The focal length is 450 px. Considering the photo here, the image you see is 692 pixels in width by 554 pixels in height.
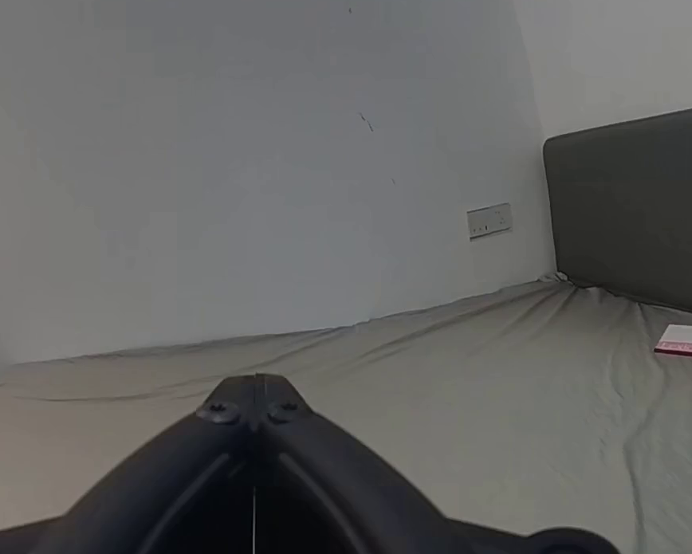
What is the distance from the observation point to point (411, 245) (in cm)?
151.5

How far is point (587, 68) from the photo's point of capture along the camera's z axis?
4.017ft

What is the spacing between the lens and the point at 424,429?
84.9cm

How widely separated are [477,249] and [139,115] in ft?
4.015

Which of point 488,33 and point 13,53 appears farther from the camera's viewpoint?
point 488,33

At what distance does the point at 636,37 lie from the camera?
99.5 centimetres

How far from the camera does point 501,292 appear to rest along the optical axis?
1.559 metres

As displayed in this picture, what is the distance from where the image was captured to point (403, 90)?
141.8 cm

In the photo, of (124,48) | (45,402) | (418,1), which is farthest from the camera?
(418,1)

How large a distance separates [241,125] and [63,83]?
627 mm

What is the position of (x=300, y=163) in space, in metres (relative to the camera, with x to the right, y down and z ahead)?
(-0.141, -0.355, 1.389)

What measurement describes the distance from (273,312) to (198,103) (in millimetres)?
715

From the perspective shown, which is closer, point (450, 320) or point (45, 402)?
point (45, 402)

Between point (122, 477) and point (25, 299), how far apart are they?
1586 millimetres

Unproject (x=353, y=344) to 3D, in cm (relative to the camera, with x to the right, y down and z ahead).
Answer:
(2.5, 19.8, 132.5)

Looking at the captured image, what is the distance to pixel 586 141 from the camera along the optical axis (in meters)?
1.281

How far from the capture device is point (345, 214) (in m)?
1.449

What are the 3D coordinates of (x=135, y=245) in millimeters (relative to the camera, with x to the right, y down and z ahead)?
(-662, -83, 1324)

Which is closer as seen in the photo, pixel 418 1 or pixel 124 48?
pixel 124 48

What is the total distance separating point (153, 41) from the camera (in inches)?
47.73

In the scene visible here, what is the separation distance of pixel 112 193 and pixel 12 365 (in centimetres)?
72.6

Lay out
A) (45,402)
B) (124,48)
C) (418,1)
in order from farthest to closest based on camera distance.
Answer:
(418,1)
(124,48)
(45,402)

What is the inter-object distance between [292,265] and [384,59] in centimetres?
74.6
